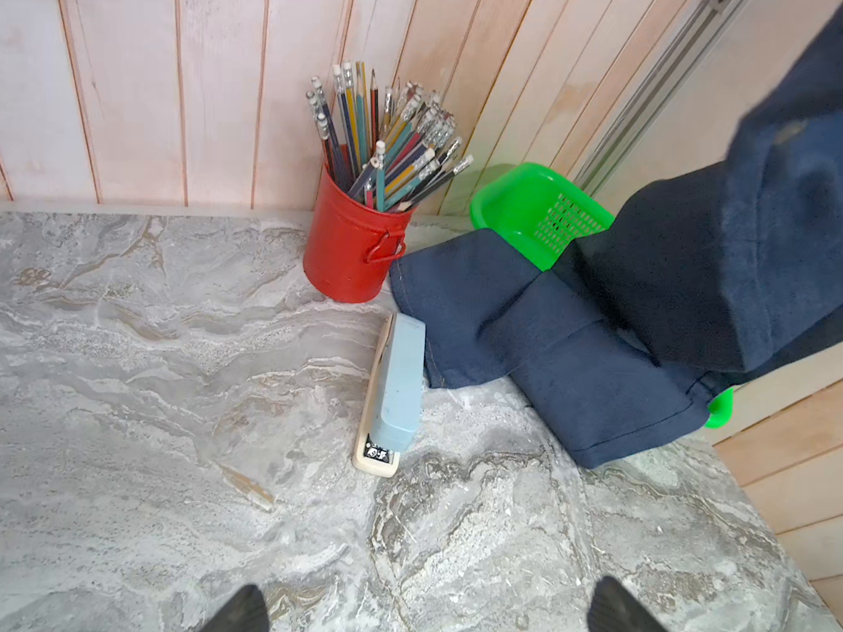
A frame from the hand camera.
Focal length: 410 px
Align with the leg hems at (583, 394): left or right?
right
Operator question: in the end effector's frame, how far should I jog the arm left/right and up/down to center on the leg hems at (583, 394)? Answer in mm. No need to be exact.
right 153 millimetres, then down 125 millimetres
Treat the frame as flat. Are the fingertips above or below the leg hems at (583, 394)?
below
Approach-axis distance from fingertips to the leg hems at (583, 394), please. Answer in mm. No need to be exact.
289 millimetres
